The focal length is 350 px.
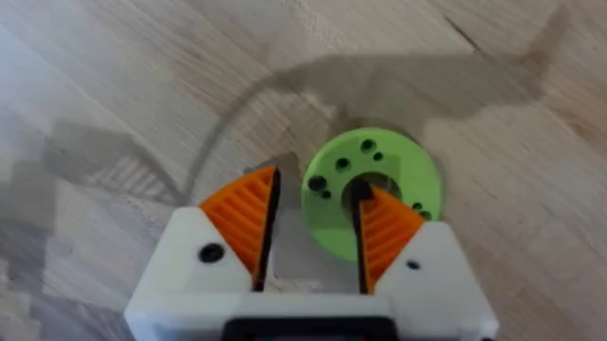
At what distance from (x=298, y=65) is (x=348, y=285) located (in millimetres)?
157

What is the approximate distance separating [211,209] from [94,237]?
0.143m

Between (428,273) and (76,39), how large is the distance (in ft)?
0.827

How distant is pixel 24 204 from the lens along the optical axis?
0.256 m

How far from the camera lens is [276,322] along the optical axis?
105 mm

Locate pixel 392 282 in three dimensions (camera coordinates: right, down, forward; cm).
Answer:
(3.2, 4.5, 13.3)

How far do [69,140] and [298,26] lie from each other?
0.581 ft

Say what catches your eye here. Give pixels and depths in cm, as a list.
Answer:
- round green disc [400, 169]: 20.9 cm

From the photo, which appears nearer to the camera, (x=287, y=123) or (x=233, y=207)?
(x=233, y=207)

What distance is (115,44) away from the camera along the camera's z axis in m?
0.226

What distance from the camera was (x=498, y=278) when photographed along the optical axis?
24.0 centimetres

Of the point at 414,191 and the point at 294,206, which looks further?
the point at 294,206

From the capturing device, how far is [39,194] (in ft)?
0.831

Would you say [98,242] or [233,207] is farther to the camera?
[98,242]

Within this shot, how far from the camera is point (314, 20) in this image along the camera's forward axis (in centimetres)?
21.3

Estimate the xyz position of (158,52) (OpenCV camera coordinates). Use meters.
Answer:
(-0.096, -0.073, 0.225)

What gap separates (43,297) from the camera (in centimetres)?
27.3

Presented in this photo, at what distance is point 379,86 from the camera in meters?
0.219
